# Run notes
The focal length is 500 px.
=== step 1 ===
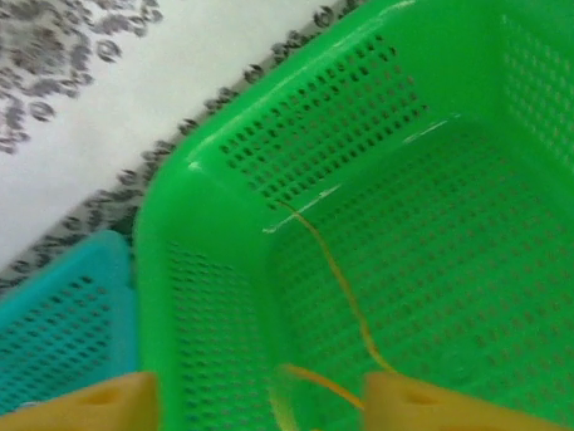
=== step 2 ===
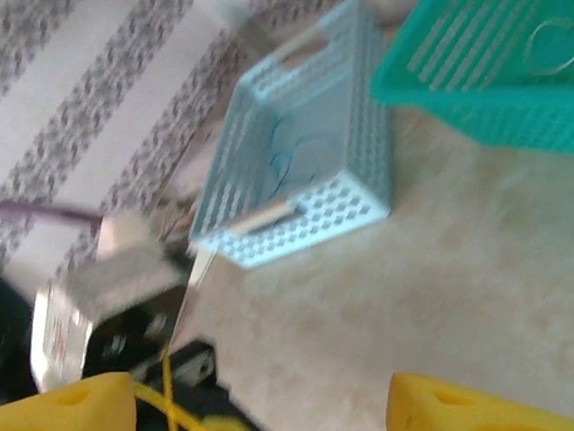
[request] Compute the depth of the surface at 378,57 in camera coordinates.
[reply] 0.568 meters
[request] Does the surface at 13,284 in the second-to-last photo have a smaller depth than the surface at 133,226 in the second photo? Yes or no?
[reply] No
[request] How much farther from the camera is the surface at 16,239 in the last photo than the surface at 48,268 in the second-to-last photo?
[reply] 0.362 meters
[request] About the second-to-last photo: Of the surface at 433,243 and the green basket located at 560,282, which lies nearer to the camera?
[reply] The green basket located at 560,282
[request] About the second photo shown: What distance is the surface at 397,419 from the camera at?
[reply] 0.090 meters
